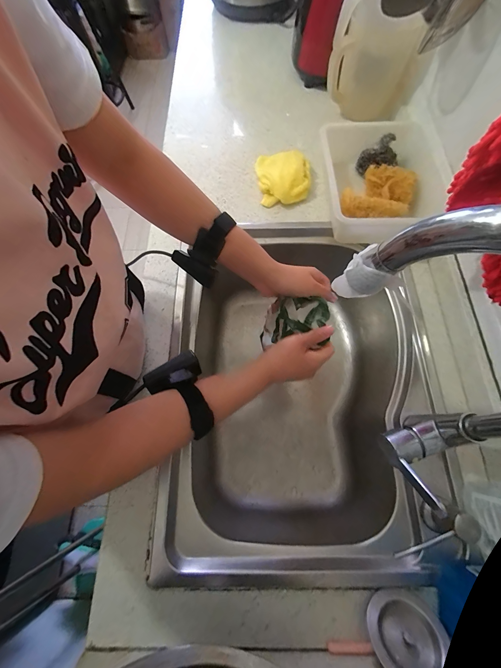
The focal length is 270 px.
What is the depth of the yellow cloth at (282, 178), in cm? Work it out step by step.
Edge pixels: (287, 150), (287, 205)
True span: about 11.4 cm
Span in pixels = 205 - 150 = 55 px
Depth = focal length * true span / span in pixels = 270 * 11.4 / 55 = 56.0 cm
